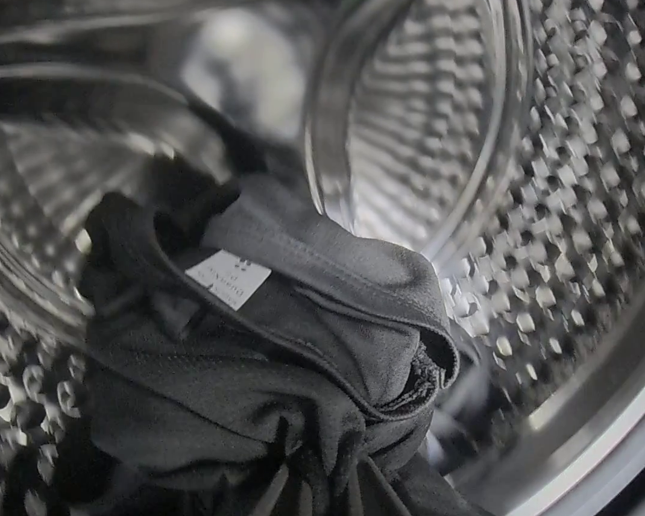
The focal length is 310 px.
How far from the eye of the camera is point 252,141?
0.201m

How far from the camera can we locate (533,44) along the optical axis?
0.198 meters

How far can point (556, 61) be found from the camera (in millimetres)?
186

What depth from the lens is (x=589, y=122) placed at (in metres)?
0.178

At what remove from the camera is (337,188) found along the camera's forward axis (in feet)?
0.756

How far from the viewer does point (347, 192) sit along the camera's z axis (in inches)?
9.28

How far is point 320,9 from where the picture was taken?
6.46 inches

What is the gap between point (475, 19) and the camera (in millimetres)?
204

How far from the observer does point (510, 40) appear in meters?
0.207
